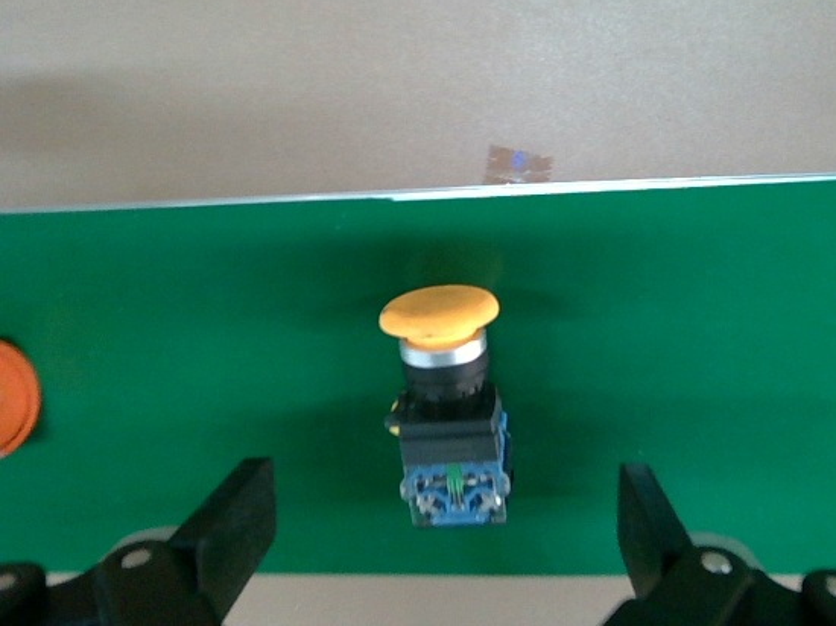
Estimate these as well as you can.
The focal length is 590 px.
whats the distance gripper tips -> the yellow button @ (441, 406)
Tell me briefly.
Measured at the fingertips, my distance to the yellow button @ (441, 406) is 0.02 metres.
